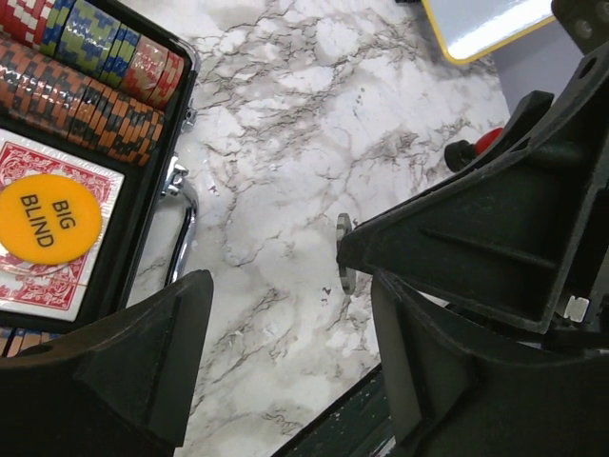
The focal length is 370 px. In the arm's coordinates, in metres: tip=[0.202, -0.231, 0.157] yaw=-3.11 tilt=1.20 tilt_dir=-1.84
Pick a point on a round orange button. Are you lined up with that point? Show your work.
Round orange button: pixel (49, 213)
Where the gripper would land if lowered straight down: (174, 296)
Offset right in the picture ≈ -0.080 m
Offset up in the picture ≈ 0.039 m
Picture right, in the arm's axes = (cos(yaw), sin(yaw)) = (cos(-3.11), sin(-3.11)) = (-1.000, -0.032)
Picture up, in the arm's axes = (-sin(yaw), cos(yaw)) = (0.032, -1.000)
Move = offset right * picture right + offset up * picture up = -0.080 * (-1.000, -0.032) + 0.039 * (0.032, -1.000) = (0.081, -0.036) m
Goal = tip + move = (0.202, -0.231) + (0.081, -0.036) = (0.283, -0.267) m
Distance to move = sqrt(0.081^2 + (-0.036)^2) = 0.089 m
Lined up (within 0.02 m)? 0.089 >= 0.02, so no
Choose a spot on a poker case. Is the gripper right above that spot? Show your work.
Poker case: pixel (115, 268)
Where the gripper would land if lowered straight down: (174, 296)
Offset right in the picture ≈ -0.047 m
Offset up in the picture ≈ 0.011 m
Picture right, in the arm's axes = (cos(yaw), sin(yaw)) = (cos(-3.11), sin(-3.11)) = (-1.000, -0.032)
Picture up, in the arm's axes = (-sin(yaw), cos(yaw)) = (0.032, -1.000)
Move = offset right * picture right + offset up * picture up = -0.047 * (-1.000, -0.032) + 0.011 * (0.032, -1.000) = (0.047, -0.009) m
Goal = tip + move = (0.202, -0.231) + (0.047, -0.009) = (0.249, -0.240) m
Distance to move = sqrt(0.047^2 + (-0.009)^2) = 0.048 m
Lined up (within 0.02 m)? 0.048 >= 0.02, so no
